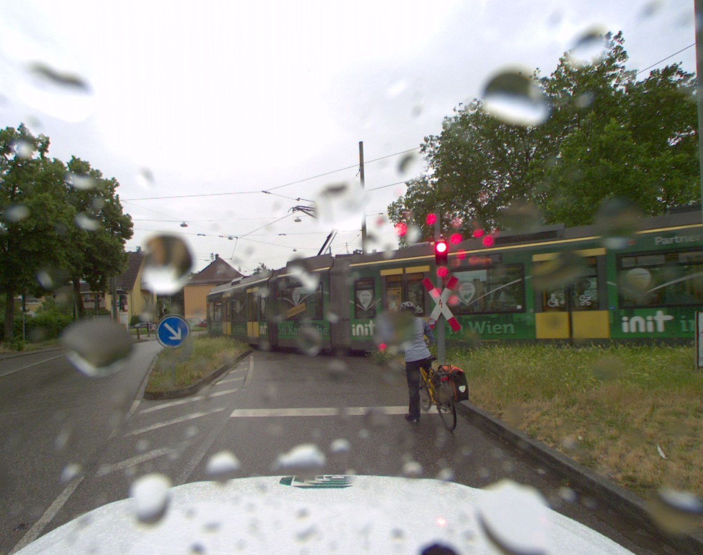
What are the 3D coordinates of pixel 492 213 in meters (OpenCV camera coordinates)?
(9.75, -4.33, 32.58)

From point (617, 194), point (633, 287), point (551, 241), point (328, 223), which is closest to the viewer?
point (633, 287)

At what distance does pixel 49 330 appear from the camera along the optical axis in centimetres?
3131

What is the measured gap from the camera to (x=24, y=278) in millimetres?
19947

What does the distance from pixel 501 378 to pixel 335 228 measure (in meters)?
10.2

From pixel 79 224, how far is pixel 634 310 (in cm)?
2396

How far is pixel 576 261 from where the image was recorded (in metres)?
13.3

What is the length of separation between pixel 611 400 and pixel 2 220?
24279 mm

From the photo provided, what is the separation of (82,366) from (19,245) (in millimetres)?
16625

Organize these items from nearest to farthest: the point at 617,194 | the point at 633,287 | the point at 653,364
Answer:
the point at 653,364
the point at 633,287
the point at 617,194

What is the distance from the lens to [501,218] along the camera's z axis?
3715 cm

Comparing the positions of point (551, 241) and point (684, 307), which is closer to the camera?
point (684, 307)

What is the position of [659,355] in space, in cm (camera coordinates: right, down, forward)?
(542, 140, 831)

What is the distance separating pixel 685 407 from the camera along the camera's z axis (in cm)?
586

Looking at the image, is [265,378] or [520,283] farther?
[520,283]

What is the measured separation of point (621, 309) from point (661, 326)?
2.64 feet

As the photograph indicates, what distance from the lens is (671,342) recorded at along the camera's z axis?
1007 centimetres

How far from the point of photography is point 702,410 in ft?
18.5

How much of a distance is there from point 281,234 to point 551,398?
63.6 ft

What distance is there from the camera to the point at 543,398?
21.2ft

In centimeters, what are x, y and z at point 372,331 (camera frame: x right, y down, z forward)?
(55, 170, 1369)

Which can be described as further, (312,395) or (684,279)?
(684,279)

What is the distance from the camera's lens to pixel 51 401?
25.6ft
